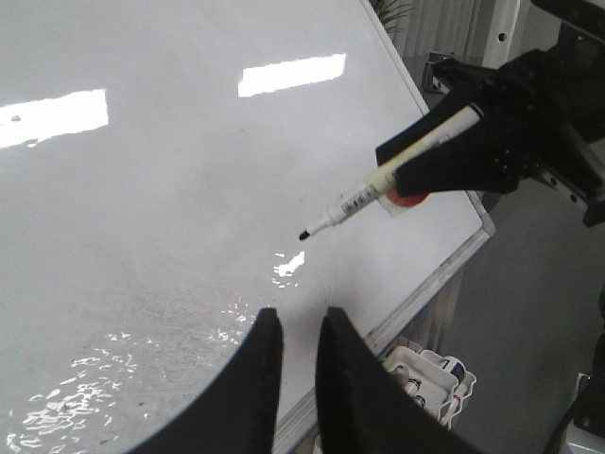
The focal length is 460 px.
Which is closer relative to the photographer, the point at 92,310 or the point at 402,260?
the point at 92,310

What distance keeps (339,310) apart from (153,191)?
0.244m

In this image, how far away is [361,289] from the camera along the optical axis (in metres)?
0.429

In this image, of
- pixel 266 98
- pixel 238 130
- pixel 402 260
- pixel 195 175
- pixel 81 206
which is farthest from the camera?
pixel 402 260

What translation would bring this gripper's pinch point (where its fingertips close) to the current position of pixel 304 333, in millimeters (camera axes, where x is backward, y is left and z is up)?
(-249, -2, -65)

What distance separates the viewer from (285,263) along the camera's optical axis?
379mm

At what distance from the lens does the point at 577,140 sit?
25.4 cm

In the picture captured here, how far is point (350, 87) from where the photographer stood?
0.542 metres

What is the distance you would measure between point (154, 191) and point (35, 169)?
7.3cm

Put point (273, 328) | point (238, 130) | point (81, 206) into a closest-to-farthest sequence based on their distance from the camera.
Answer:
point (273, 328)
point (81, 206)
point (238, 130)

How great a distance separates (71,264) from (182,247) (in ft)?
0.237

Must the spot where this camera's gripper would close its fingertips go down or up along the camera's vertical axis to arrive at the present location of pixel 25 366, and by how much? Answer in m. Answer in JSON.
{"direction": "down", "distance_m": 0.047}

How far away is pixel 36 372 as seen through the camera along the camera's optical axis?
241 mm

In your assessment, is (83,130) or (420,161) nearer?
(420,161)

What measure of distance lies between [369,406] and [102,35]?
34.9 centimetres

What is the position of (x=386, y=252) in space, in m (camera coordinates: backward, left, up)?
(-0.476, -0.085, -0.045)

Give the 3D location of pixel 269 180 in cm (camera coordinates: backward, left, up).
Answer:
(-40.2, 2.9, 2.4)

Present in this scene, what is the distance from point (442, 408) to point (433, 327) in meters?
0.194

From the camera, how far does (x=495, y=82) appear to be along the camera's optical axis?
0.283 meters

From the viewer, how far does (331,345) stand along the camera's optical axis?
9.3cm

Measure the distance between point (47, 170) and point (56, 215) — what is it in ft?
0.093

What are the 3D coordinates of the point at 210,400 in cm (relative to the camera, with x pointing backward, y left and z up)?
(-7.3, 1.5, -3.0)

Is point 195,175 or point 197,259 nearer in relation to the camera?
point 197,259

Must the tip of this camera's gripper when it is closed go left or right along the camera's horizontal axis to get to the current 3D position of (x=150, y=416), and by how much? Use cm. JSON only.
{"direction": "left", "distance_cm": 8.7}

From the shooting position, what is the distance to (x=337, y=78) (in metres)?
0.532

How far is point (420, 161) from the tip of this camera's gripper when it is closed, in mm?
182

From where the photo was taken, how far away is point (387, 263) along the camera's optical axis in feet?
1.543
